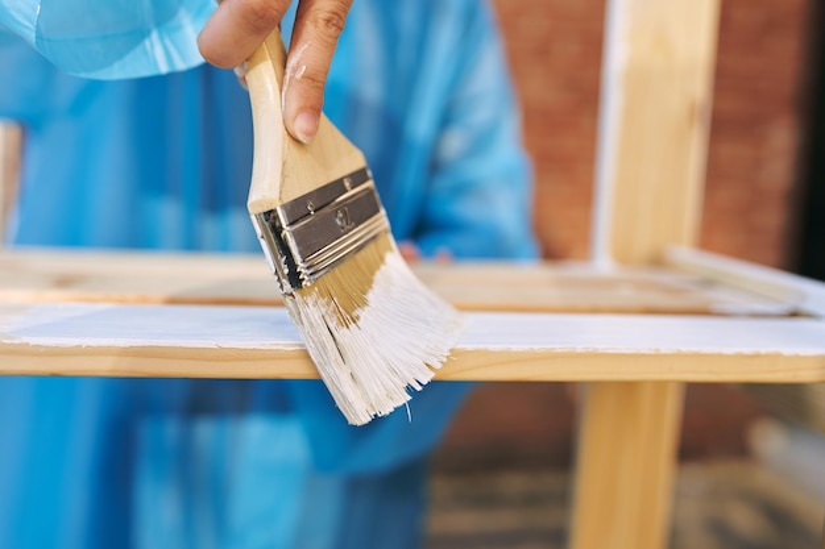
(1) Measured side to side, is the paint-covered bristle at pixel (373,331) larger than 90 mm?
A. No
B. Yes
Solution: A.
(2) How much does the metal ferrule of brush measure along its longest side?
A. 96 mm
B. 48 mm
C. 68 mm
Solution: B.
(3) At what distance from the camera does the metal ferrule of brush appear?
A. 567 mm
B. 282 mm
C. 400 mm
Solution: C.
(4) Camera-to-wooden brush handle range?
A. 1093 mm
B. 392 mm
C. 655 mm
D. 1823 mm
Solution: B.
